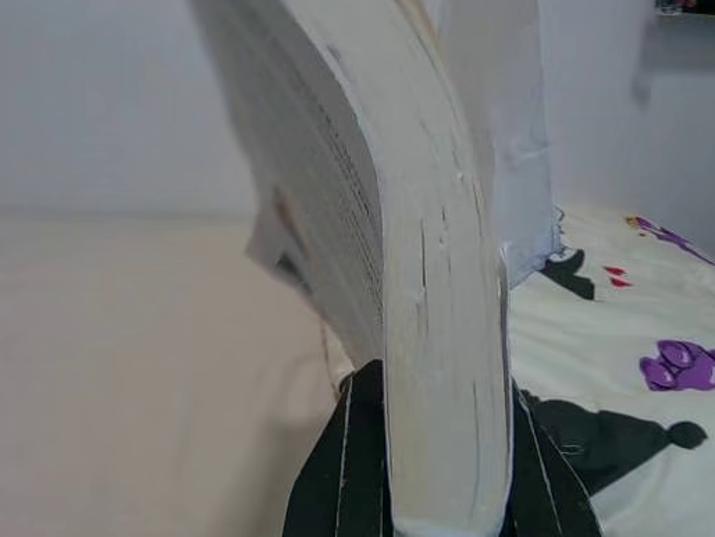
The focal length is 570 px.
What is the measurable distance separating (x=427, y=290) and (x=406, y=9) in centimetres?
4.7

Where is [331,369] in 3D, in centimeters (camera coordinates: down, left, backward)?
(8.9, 2.3, -50.1)

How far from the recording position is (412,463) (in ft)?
0.225

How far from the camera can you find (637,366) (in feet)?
1.386

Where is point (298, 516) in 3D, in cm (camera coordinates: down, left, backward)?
(2.9, 0.7, -6.5)

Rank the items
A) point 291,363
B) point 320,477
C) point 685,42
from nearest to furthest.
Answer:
point 320,477 → point 291,363 → point 685,42

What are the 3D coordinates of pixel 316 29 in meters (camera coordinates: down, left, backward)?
(-0.038, 0.006, -0.090)

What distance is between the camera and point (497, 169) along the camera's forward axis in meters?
0.099

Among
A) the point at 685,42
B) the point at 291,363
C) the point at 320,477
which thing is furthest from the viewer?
the point at 685,42

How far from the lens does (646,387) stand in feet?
1.303

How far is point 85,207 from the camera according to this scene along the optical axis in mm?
854

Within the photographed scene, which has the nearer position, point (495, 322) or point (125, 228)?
point (495, 322)

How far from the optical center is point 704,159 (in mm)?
873

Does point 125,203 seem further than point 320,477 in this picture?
Yes

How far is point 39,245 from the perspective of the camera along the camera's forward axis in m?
0.783

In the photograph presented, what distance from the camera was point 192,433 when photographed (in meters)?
0.415

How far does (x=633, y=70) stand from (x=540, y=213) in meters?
0.865

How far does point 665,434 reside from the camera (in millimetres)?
288

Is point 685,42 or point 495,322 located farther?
point 685,42

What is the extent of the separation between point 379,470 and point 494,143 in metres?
0.059

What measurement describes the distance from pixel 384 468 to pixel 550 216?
7.2cm

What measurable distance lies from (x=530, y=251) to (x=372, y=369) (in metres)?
0.046

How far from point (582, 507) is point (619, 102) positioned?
91.3 centimetres
